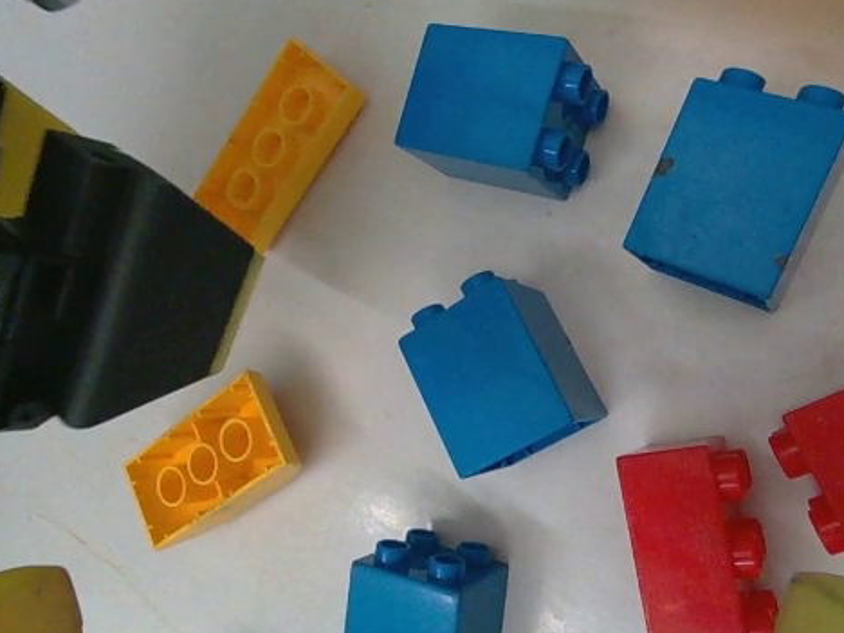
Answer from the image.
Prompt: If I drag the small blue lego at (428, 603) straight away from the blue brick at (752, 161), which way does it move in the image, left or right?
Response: Left.

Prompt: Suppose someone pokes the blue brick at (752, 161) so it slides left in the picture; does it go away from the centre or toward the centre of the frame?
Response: Toward the centre.

